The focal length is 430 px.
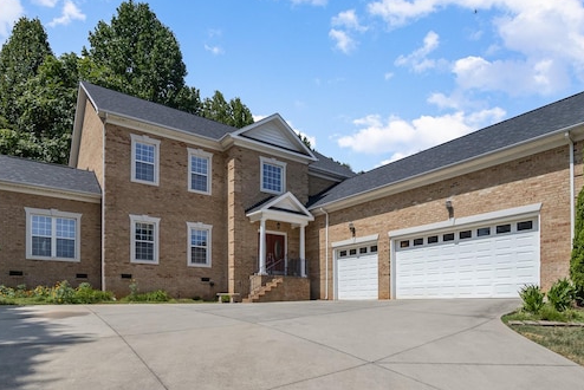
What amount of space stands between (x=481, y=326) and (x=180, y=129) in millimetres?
15173

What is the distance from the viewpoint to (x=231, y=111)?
4271 centimetres

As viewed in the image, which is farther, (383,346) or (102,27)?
(102,27)

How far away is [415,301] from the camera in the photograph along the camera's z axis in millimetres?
13812

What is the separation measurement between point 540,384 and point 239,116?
3856cm

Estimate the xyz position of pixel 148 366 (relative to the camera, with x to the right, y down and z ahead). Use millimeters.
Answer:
(-1807, 2173, 5395)

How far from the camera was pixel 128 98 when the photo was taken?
68.6 feet

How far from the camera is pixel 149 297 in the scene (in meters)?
16.7

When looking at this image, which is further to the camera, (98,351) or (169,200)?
(169,200)

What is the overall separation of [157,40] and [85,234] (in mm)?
28612

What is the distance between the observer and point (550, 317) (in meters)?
8.60

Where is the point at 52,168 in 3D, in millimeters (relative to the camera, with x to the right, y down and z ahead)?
(-10038, -1099, 18411)

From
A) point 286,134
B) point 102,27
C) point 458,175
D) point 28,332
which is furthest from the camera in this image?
point 102,27

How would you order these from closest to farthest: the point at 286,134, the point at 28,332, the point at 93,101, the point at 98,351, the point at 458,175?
the point at 98,351 < the point at 28,332 < the point at 458,175 < the point at 93,101 < the point at 286,134

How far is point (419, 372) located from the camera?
5.25 meters

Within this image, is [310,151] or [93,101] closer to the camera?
[93,101]

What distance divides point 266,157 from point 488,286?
1191 cm

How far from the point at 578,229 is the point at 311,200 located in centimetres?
1367

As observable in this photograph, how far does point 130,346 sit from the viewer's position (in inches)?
257

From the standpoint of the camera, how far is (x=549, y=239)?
39.8ft

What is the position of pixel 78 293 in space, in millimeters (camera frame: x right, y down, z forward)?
(-7298, 3396, 14839)

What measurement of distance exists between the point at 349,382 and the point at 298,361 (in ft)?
3.38

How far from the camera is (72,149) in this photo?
76.7 feet
